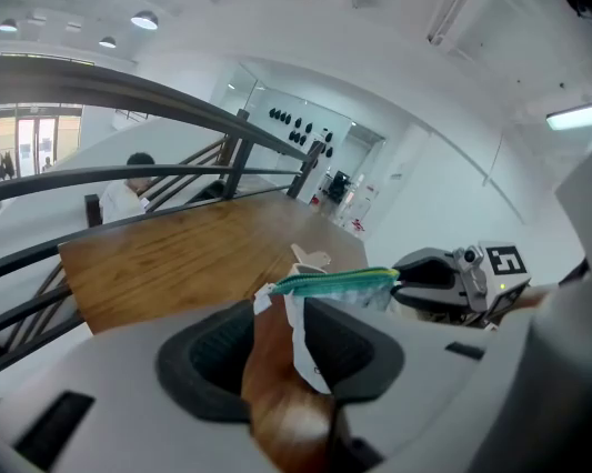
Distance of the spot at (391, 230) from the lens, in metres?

2.168 m.

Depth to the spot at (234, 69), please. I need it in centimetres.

It's about 226.2 cm away.

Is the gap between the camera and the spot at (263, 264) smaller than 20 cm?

no

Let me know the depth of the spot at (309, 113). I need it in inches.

139.3 in.

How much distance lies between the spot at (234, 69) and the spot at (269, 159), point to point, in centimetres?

233.4 cm

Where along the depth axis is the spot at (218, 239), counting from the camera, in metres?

Somewhere near 0.383 m.

